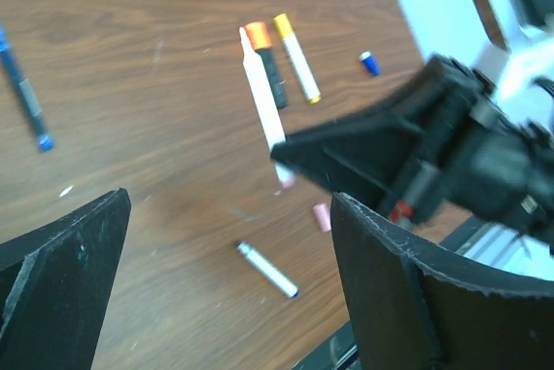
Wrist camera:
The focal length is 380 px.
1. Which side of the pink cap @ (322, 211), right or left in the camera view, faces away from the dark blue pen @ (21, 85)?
Right
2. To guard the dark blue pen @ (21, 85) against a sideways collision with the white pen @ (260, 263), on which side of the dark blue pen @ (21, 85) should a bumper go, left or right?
Right
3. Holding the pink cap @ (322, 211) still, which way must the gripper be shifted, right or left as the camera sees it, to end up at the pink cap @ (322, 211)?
Right
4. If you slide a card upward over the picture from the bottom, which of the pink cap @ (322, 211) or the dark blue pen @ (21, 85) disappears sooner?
The pink cap
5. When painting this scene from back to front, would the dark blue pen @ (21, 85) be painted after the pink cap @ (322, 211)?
Yes
